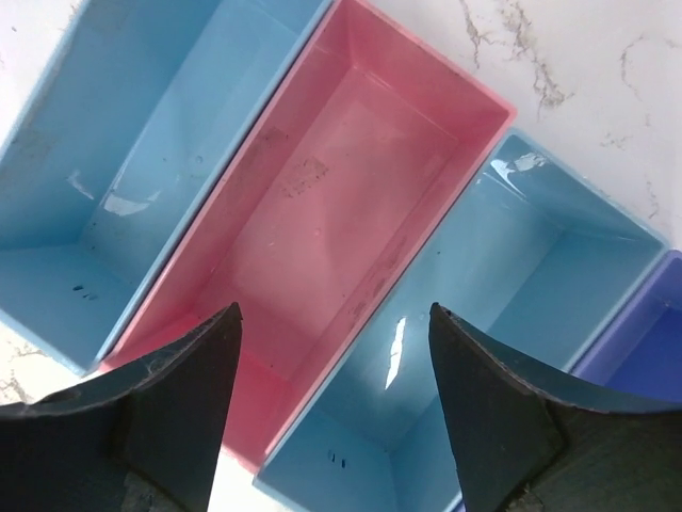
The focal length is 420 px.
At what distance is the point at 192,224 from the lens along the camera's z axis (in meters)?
0.16

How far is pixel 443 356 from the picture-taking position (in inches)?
4.99

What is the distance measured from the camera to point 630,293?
5.95 inches

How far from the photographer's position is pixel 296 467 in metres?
0.18

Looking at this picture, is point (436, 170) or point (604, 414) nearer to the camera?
point (604, 414)

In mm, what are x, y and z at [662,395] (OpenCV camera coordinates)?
(157, 67, 200)

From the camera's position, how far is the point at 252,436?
171 mm

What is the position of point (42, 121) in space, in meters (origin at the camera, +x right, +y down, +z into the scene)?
(-0.113, -0.051, 0.156)

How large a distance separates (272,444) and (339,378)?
76 mm

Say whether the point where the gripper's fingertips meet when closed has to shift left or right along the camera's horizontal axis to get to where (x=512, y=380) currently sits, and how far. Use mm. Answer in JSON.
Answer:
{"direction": "right", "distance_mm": 36}

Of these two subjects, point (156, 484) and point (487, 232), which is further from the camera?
point (487, 232)

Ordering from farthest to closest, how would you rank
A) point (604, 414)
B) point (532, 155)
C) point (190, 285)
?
point (190, 285), point (532, 155), point (604, 414)

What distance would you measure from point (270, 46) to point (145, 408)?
192 mm

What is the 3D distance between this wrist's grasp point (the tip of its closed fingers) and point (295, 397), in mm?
52

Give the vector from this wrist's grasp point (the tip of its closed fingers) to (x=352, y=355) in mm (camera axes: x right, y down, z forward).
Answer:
(9, 35, 85)

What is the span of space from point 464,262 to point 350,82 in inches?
4.39

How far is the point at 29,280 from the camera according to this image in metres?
0.18

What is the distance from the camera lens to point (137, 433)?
0.234 ft

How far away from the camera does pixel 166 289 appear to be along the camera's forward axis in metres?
0.17

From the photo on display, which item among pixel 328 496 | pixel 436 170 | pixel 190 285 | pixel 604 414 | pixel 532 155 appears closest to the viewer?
pixel 604 414

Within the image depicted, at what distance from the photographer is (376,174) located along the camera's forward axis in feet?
0.72

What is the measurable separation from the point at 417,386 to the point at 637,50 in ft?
0.68

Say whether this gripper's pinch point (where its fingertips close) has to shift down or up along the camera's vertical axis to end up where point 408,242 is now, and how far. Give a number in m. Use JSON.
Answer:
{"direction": "up", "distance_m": 0.026}

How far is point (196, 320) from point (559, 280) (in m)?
0.19

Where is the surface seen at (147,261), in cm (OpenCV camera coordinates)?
(-10.5, 0.3, 22.7)

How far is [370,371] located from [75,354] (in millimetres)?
144
